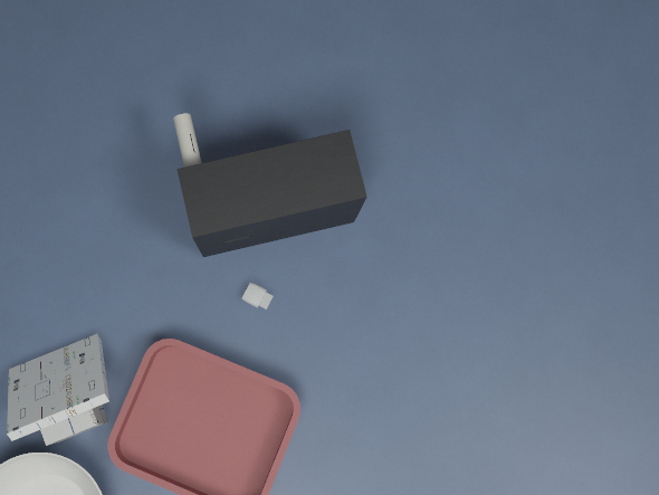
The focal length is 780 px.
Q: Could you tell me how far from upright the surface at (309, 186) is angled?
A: 90 deg
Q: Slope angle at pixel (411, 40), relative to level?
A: 0 deg
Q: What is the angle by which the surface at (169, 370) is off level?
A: 0 deg
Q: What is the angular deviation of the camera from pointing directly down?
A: 11 deg
